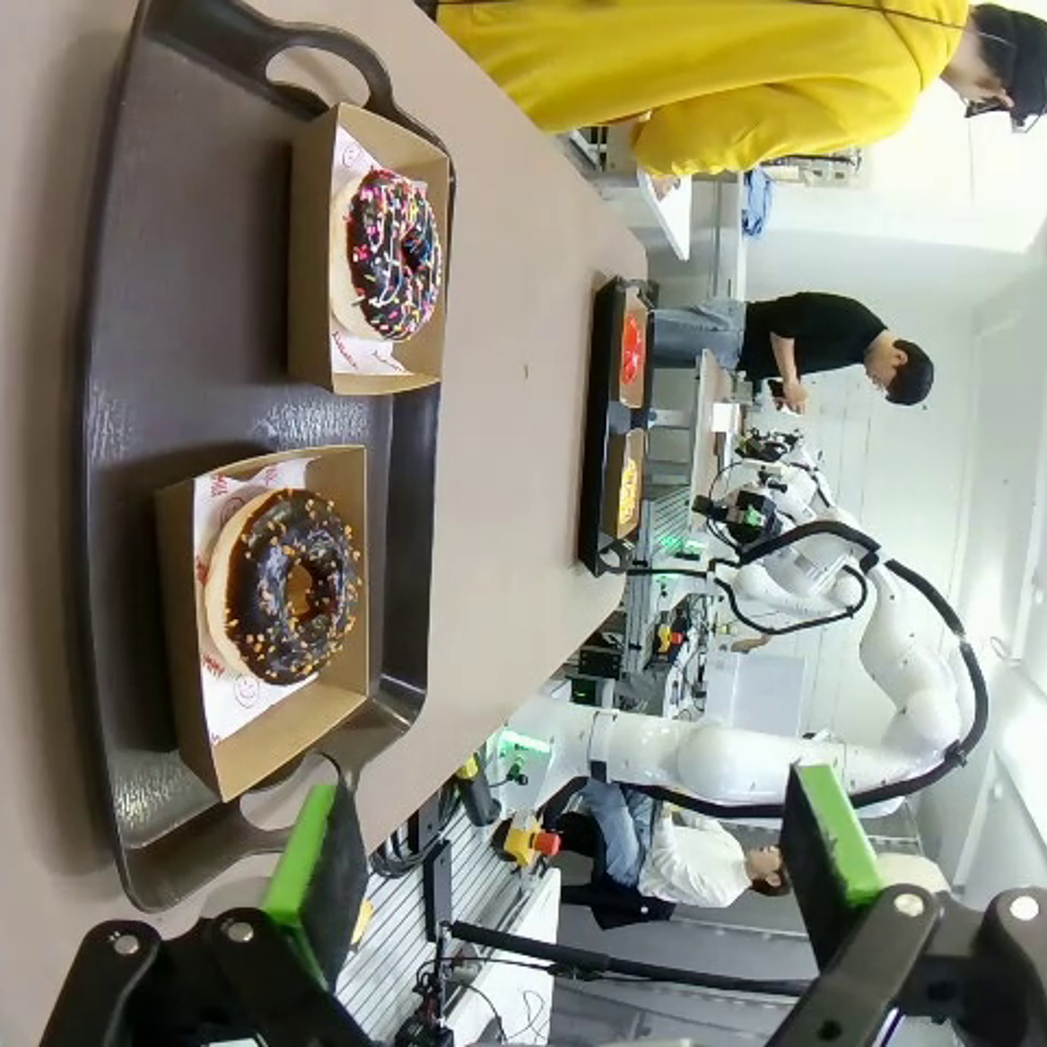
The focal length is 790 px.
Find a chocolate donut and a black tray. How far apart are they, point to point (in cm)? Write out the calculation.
Chocolate donut: at (278, 631), depth ≈ 33.6 cm
Black tray: at (186, 391), depth ≈ 31.1 cm
Offset across the image ≈ 11.1 cm
Depth offset = 33.6 − 31.1 = 2.5 cm
Straight-line distance = √(offset across the image² + depth offset²) = √(11.1² + 2.5²) = 11.4 cm
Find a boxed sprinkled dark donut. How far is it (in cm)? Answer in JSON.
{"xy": [371, 184], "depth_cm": 37.7}
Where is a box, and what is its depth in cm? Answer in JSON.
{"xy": [293, 720], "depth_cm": 38.3}
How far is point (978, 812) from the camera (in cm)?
388.6
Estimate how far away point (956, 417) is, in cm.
431.1
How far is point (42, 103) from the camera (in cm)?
20.8
